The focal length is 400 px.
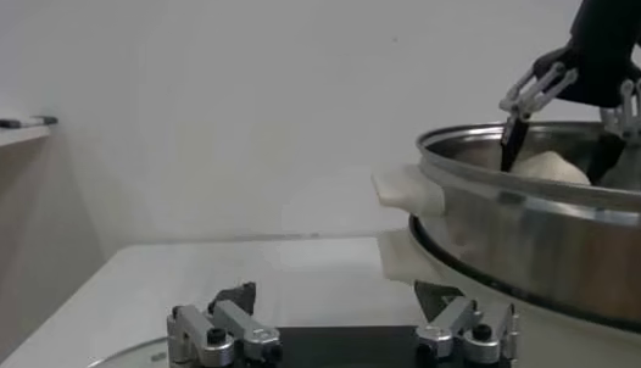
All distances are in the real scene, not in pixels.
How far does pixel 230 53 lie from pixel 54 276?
511mm

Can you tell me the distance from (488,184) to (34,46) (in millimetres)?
691

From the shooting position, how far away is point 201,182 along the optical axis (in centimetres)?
67.3

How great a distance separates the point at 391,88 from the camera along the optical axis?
0.641m

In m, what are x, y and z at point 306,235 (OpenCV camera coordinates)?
(-0.025, 0.091, 0.701)

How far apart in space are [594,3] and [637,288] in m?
0.250

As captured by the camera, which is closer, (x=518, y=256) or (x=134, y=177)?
(x=518, y=256)

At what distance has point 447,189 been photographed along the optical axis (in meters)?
0.270

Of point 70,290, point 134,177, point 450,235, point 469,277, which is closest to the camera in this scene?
point 469,277

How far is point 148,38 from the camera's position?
24.15 inches

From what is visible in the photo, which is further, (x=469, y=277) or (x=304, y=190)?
(x=304, y=190)

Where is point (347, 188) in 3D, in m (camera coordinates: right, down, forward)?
(0.046, 0.008, 0.682)

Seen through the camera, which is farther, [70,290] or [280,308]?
[70,290]

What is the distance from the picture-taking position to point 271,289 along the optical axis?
21.05 inches

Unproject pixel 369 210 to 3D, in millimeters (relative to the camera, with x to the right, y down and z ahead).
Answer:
(85, 45, 693)

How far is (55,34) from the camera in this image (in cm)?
60.9

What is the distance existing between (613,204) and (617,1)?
0.726ft

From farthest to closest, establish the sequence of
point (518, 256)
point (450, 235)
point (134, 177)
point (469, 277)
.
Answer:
point (134, 177) → point (450, 235) → point (469, 277) → point (518, 256)

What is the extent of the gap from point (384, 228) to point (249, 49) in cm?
37.0

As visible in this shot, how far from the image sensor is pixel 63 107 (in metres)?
0.636

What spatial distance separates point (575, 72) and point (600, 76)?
2.2cm

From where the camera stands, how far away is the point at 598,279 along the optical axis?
0.205 m

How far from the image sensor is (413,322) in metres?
0.458
